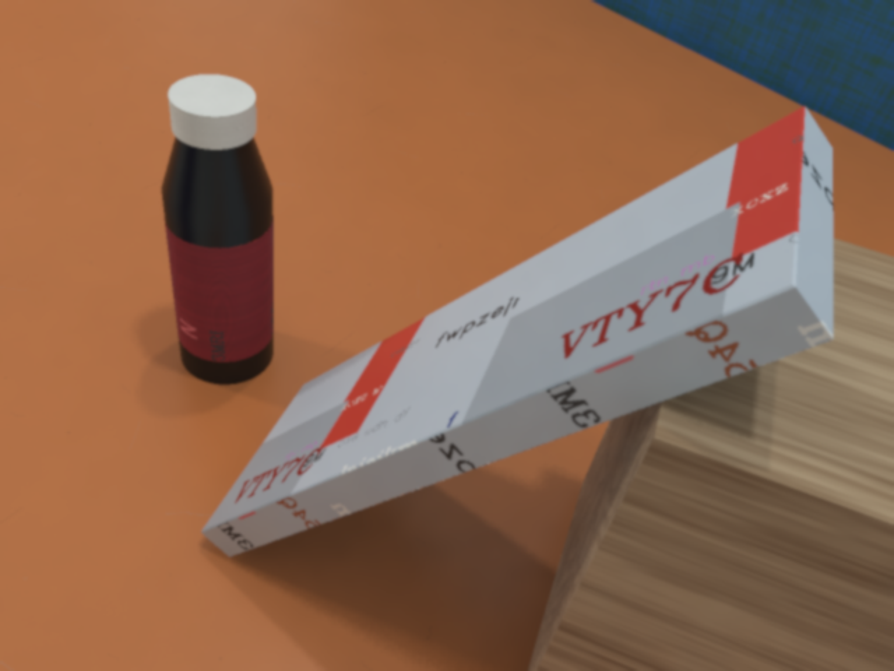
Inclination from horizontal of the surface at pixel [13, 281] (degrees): 0
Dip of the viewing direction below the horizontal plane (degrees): 43
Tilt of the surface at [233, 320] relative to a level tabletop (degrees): 90
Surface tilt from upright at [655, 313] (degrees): 38
